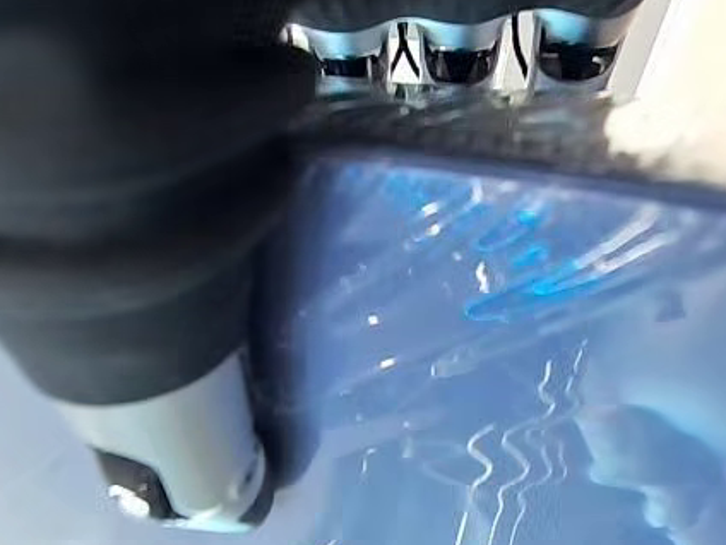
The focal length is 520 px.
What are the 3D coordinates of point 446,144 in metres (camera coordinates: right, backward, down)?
(0.012, -0.075, -0.018)

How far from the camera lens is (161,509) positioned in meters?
0.09

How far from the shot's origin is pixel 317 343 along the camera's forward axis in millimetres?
94

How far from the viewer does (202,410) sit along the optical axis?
79mm

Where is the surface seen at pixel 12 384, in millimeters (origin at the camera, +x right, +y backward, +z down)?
(-80, -120, 26)

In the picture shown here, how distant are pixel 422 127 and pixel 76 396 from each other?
6.4 cm

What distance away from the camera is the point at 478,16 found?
0.09 m

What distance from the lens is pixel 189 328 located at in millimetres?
68

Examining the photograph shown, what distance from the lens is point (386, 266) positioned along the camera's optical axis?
0.08m

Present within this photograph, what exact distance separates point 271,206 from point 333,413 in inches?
1.77

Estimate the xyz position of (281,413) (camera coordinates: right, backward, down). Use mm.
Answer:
(-15, -95, 26)

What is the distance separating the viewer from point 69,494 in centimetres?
15.2

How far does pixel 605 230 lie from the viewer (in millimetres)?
70

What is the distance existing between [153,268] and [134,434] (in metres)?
0.03

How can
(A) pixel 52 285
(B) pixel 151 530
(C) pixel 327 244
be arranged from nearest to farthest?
(A) pixel 52 285 < (C) pixel 327 244 < (B) pixel 151 530

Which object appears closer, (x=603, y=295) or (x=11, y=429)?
(x=603, y=295)

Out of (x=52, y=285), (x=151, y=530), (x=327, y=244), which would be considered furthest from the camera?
(x=151, y=530)

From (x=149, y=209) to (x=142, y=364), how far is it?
0.02m

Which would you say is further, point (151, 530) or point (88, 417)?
point (151, 530)

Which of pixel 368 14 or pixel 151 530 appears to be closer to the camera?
pixel 368 14

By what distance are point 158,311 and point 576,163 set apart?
2.29 inches

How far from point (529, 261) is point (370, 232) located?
0.02 meters

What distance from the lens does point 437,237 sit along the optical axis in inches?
2.83
